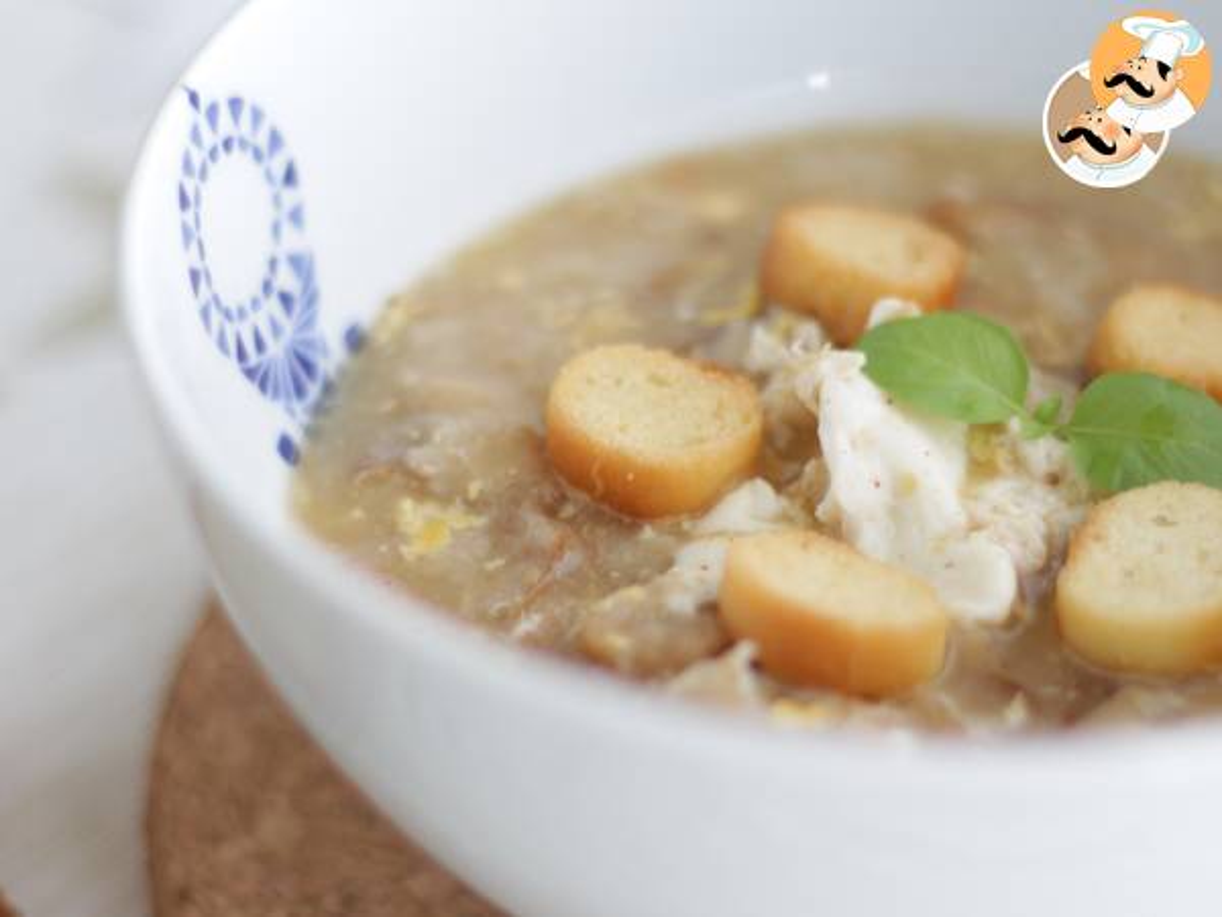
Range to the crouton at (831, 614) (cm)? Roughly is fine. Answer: Looks like 33 centimeters.
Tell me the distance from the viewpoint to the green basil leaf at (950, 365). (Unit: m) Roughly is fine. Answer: It's roughly 0.36 meters from the lens.
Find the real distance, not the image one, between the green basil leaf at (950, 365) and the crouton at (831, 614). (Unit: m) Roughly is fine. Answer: 0.05 meters or so.
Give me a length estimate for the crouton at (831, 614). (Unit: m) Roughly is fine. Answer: Around 0.03 meters, longest side.
